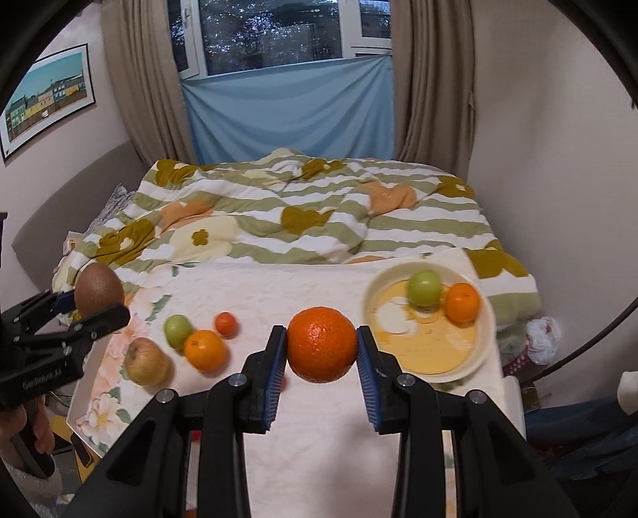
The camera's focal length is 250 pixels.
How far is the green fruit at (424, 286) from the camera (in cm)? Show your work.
True span ~ 5.2 cm
Opposite edges: (424, 269), (424, 307)
Apparent span = 307 - 269 = 38 px
Distance from the camera = focal length * true span / apparent span = 250 * 5.2 / 38 = 34.2 cm
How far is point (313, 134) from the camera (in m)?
1.35
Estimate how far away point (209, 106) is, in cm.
119.8
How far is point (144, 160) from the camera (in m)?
1.25
